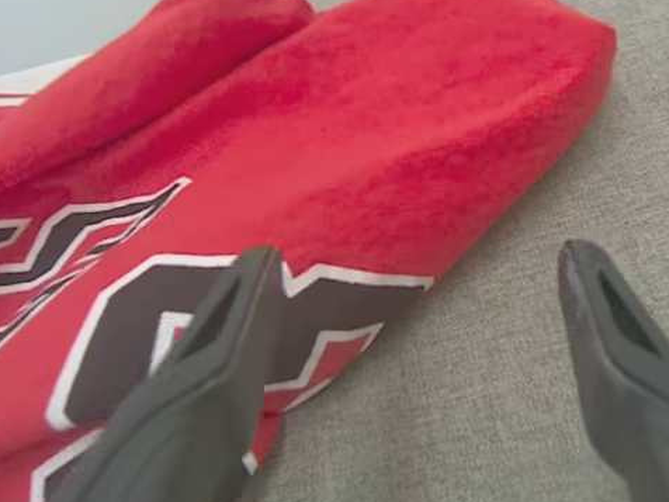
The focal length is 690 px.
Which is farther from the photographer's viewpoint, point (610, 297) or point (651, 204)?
point (651, 204)

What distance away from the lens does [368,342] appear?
0.17 meters

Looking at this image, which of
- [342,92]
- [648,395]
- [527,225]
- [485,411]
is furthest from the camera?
[342,92]

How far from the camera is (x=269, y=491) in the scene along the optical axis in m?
0.16

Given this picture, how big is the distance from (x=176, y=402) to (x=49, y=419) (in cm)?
7.3

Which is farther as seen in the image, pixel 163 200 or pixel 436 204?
pixel 163 200

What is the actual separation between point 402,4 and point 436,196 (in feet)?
0.21

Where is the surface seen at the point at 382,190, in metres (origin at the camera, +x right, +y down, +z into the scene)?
(0.012, -0.015, 0.165)

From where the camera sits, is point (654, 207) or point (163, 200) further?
point (163, 200)

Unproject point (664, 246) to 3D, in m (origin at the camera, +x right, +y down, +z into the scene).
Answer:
(0.076, -0.001, 0.150)

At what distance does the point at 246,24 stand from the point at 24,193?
0.07 meters

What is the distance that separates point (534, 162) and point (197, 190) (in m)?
0.09

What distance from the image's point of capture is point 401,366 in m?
0.16

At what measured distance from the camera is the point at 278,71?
19.4 cm

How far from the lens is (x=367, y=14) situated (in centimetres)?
19.6

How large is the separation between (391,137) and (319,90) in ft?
0.10

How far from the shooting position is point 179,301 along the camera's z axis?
154 mm

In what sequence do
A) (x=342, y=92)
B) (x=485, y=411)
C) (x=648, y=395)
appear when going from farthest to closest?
(x=342, y=92) > (x=485, y=411) > (x=648, y=395)

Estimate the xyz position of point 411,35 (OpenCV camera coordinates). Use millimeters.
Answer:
(22, -61, 192)

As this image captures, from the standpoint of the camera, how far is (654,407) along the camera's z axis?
0.07 m

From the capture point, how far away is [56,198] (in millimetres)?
200

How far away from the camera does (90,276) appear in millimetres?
169

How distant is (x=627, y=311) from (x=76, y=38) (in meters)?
0.66
